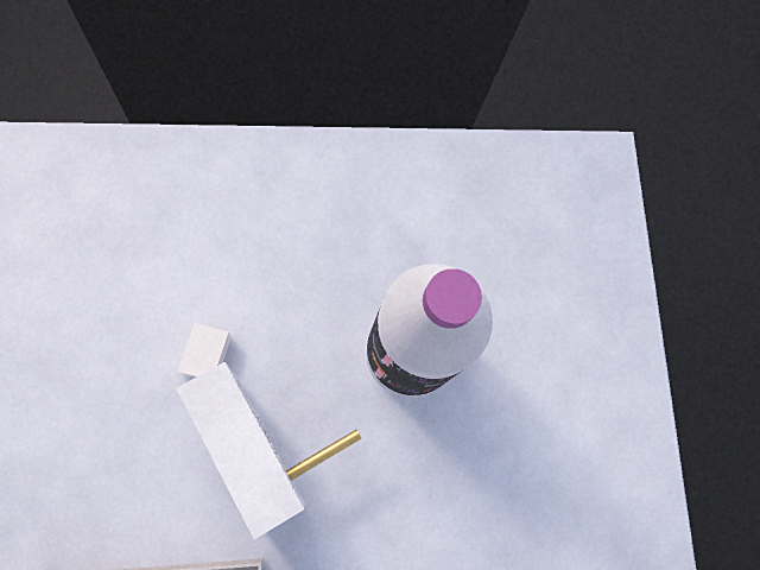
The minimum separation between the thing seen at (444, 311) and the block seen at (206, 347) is 10.2 centimetres.
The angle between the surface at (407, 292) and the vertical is 32°.
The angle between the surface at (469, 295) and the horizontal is 0°.
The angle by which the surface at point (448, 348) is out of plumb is 31°.
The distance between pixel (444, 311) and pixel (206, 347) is 21.3 centimetres.
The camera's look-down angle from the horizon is 73°.
